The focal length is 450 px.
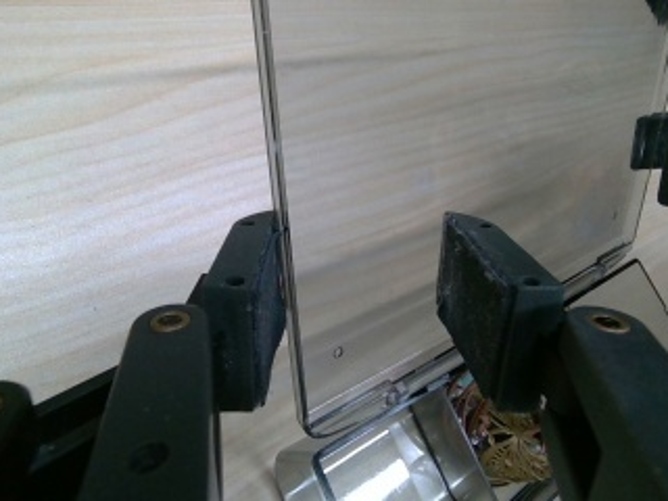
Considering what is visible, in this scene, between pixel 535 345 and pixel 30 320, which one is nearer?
pixel 535 345

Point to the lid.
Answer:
(454,126)

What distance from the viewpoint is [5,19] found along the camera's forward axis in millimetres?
168

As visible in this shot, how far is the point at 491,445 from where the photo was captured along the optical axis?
0.565ft

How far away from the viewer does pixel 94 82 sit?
0.175m

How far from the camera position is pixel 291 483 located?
134mm

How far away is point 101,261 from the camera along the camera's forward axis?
0.154 m

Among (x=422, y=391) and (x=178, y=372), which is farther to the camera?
(x=422, y=391)

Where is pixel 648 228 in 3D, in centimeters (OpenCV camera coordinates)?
(21.5, -1.5, 30.9)

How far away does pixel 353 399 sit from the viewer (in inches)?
5.09

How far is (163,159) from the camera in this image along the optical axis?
17.6 centimetres

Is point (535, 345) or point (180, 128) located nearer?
point (535, 345)

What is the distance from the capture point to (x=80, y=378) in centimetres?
13.9

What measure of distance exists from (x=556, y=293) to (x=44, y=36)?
200 mm

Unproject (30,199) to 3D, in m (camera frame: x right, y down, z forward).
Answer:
(-0.102, -0.017, 0.151)

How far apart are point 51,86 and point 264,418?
0.145 meters

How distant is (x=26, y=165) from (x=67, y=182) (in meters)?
0.014

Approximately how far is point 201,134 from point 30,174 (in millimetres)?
63
